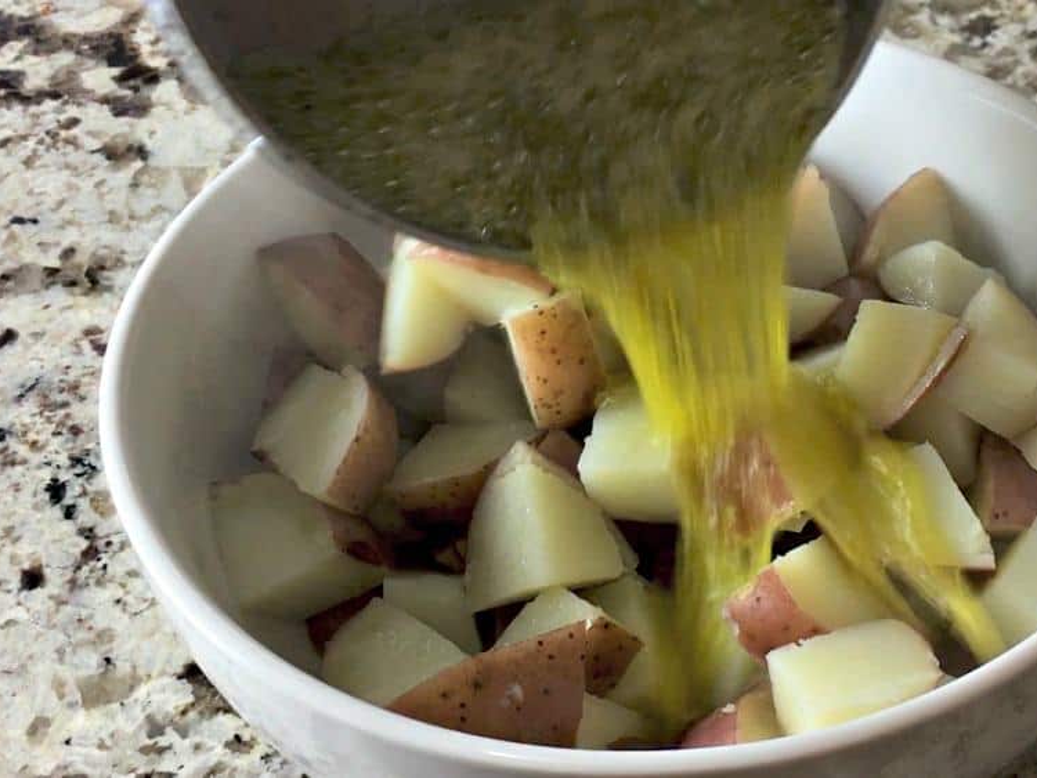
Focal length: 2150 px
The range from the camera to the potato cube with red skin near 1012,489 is 0.470 metres.
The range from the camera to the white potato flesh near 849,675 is 0.411 metres.
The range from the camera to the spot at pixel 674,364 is 0.477 metres.
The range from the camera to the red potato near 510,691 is 0.422 metres.
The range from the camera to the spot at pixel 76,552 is 0.521 metres.
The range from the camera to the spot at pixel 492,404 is 0.512 metres.
